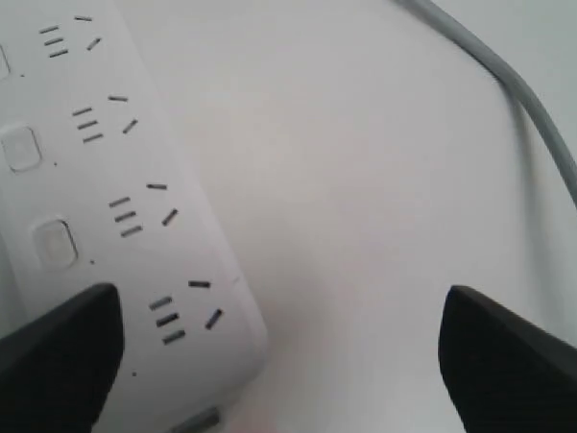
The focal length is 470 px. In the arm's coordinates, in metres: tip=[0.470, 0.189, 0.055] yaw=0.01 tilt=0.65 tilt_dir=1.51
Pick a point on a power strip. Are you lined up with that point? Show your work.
Power strip: pixel (96, 197)
Spot straight below the gripper: (269, 346)
Gap right in the image: about -0.064 m
Gap up in the image: about 0.053 m
Image right, in the arm's axes = (cos(yaw), sin(yaw)) = (cos(0.01), sin(0.01)) = (1.000, 0.010)
Image up, in the arm's axes = (-sin(yaw), cos(yaw)) = (-0.010, 1.000)
Move = gap right * image right + gap up * image up = -0.064 * (1.000, 0.010) + 0.053 * (-0.010, 1.000) = (-0.065, 0.052) m
Target = tip + move = (0.470, 0.189) + (-0.065, 0.052) = (0.405, 0.241) m
Length of the move = sqrt((-0.065)^2 + 0.052^2) = 0.083 m
Lined up (within 0.02 m)? 0.083 >= 0.02, so no
